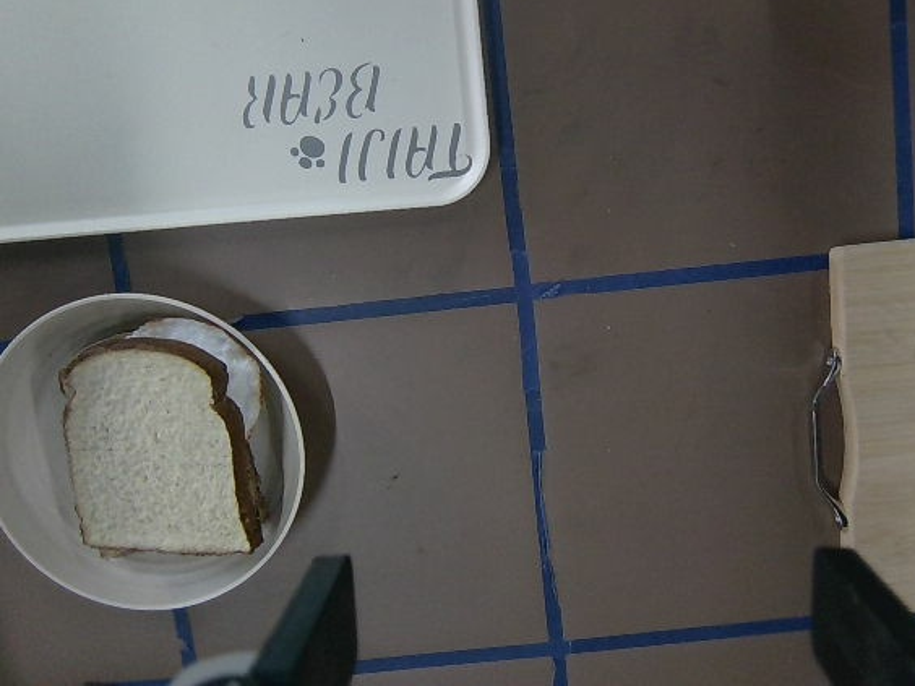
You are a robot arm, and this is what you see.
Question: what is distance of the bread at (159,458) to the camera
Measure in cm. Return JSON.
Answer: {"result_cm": 43.7}

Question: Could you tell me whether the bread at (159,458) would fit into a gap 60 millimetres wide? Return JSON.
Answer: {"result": false}

